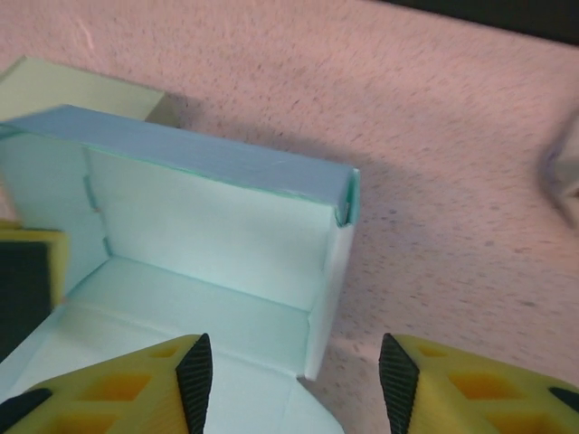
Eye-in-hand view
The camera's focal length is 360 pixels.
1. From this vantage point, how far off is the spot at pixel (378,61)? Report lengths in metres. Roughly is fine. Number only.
0.35
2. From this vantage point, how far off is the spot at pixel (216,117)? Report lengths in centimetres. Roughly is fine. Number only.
32
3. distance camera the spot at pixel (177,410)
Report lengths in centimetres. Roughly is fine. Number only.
7
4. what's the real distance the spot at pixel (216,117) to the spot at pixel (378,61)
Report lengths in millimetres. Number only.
171
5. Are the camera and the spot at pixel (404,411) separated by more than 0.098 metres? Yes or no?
no
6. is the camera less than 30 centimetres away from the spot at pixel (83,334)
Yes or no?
yes
